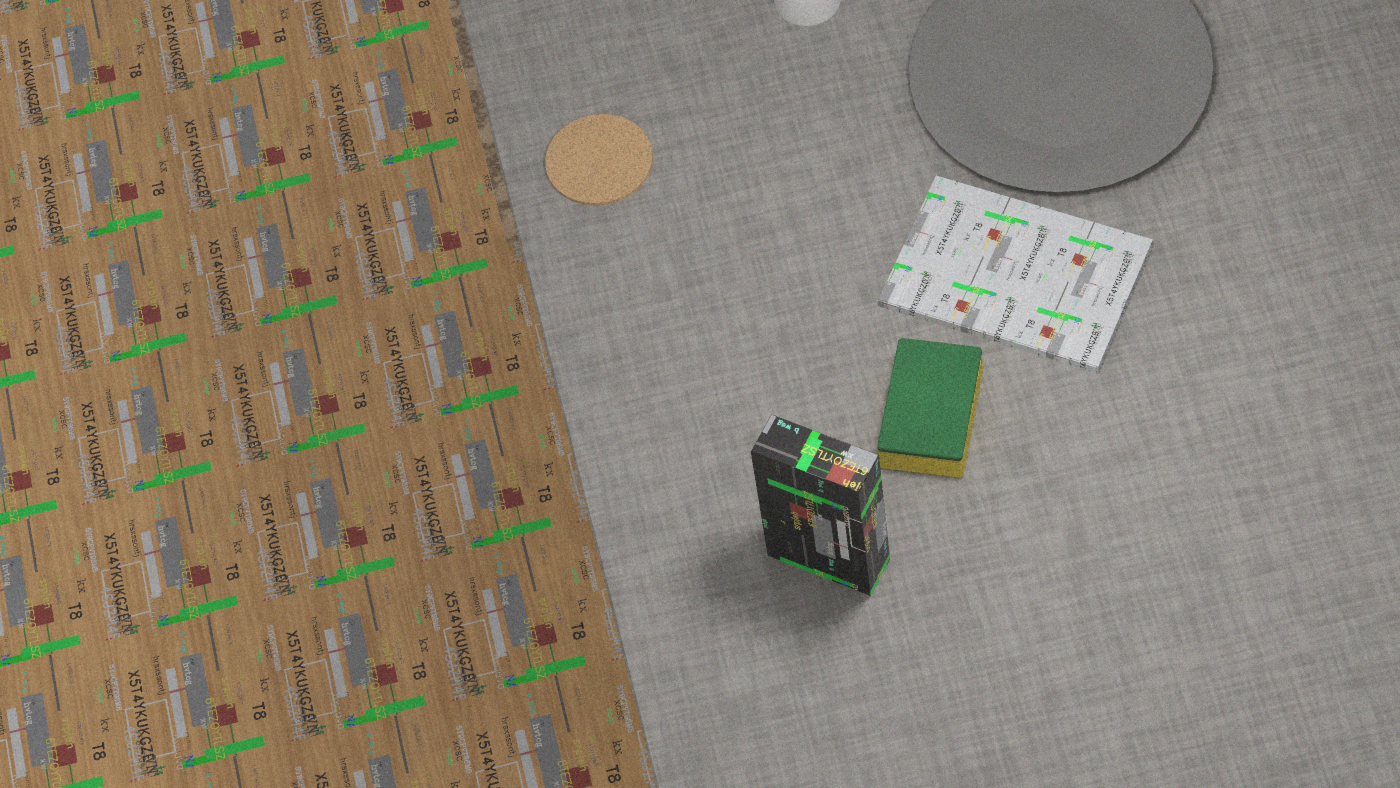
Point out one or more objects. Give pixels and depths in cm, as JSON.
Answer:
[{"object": "sponge", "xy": [930, 407], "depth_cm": 324.0}, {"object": "plate", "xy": [1060, 86], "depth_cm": 343.1}]

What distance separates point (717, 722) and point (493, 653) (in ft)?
3.070

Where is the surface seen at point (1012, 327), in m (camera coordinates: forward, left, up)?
(3.301, -0.264, 0.056)

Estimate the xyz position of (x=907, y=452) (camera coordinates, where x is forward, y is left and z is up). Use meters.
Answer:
(3.221, -0.171, -0.048)

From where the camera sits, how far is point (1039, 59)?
3448mm

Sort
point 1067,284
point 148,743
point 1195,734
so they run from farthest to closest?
1. point 148,743
2. point 1067,284
3. point 1195,734

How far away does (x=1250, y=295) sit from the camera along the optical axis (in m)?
3.307

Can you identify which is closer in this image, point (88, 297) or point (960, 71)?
point (960, 71)

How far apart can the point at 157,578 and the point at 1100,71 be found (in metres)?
1.258

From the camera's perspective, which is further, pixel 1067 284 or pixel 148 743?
pixel 148 743

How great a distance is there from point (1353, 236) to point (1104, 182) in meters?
0.217

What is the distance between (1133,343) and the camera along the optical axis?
10.805 feet

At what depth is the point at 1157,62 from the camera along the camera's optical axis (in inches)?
135.10

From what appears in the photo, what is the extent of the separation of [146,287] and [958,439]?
1.393m

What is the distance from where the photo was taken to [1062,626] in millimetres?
3162

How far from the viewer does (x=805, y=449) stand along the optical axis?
307.0 cm

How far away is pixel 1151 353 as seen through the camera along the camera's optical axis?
129.39 inches

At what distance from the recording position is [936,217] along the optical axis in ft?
11.041
